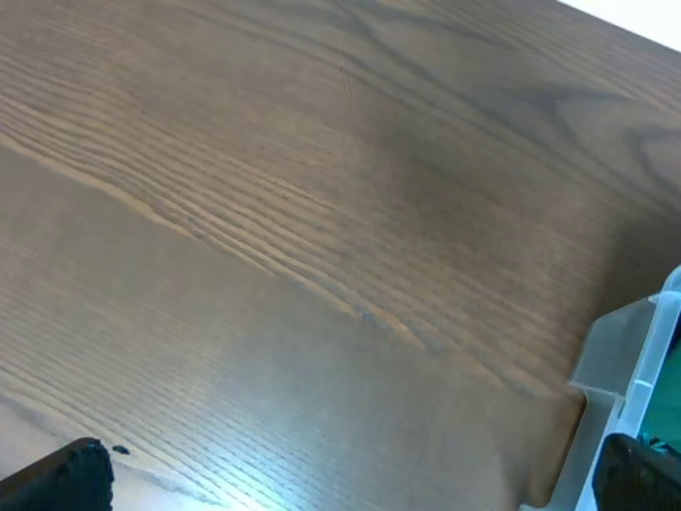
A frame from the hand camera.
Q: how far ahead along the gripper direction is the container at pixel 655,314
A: About 19.0 cm.
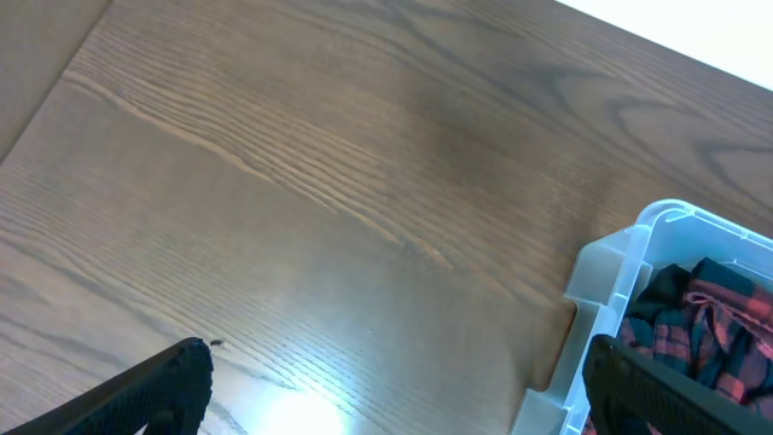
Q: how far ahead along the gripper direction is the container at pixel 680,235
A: About 21.5 cm.
